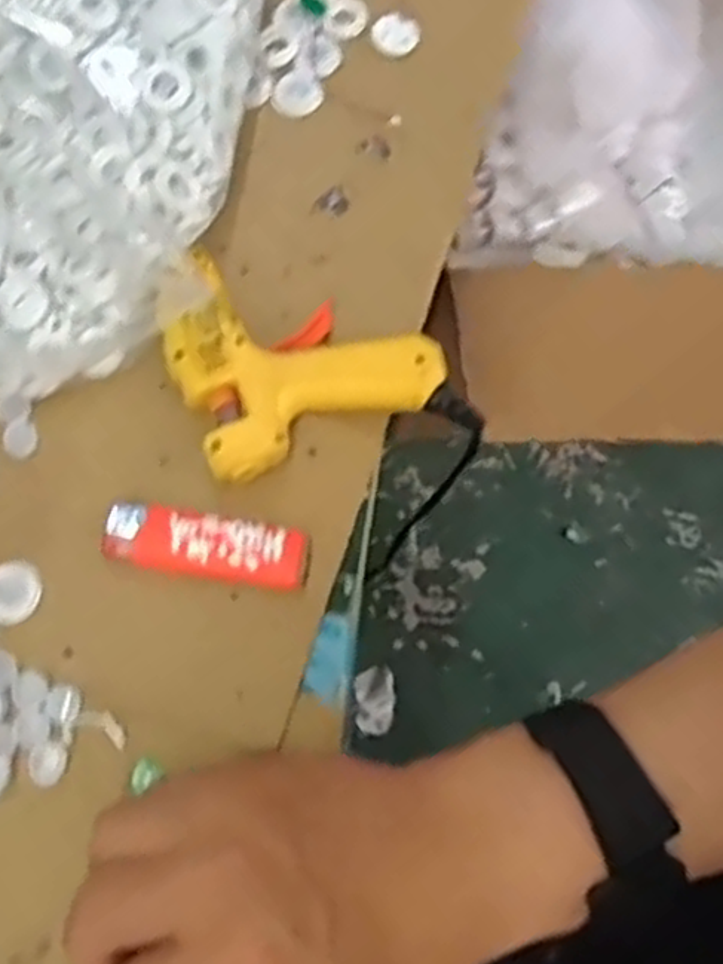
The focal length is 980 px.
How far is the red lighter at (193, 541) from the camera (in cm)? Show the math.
Edges: (103, 531), (307, 565)
Actual size ≈ 8.5 cm
Size in the image = sqrt((307 - 103)^2 + (565 - 531)^2) = 207 px
Depth = focal length * actual size / size in the image = 980 * 8.5 / 207 = 40.2 cm
